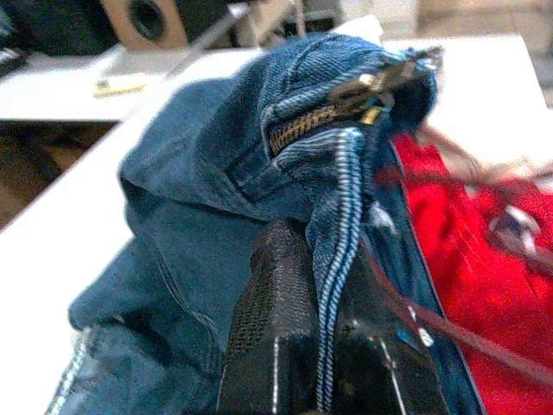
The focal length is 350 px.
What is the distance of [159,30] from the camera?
85.9cm

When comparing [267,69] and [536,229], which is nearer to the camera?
[267,69]

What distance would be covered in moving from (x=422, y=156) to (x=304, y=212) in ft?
1.040

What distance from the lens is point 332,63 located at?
0.250 feet

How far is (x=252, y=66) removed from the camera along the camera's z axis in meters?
0.098

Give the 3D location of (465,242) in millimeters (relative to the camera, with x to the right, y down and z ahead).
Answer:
(140, 26, 268)

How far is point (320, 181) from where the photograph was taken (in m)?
0.073

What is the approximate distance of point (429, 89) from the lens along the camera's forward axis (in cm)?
7.1

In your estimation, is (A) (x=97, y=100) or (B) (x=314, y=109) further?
(A) (x=97, y=100)

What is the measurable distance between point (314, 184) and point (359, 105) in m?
0.018

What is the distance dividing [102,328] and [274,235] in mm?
244

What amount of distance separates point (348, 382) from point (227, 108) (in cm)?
8.0

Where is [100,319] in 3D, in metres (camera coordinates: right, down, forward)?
(-0.135, 0.083, 0.262)

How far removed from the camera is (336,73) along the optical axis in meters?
0.075

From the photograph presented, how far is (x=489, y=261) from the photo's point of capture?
0.254 meters

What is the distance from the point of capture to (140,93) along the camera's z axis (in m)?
0.738

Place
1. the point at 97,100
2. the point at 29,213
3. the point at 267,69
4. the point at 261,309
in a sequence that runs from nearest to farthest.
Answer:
1. the point at 261,309
2. the point at 267,69
3. the point at 29,213
4. the point at 97,100

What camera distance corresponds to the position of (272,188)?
0.330 ft

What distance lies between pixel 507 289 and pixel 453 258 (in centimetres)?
4.0

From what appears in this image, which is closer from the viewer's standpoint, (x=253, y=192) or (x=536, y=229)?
(x=253, y=192)

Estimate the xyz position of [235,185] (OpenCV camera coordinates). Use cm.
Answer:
(-1.4, -0.7, 10.9)

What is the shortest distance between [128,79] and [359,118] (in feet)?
2.761

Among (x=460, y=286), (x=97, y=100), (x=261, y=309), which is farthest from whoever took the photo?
(x=97, y=100)
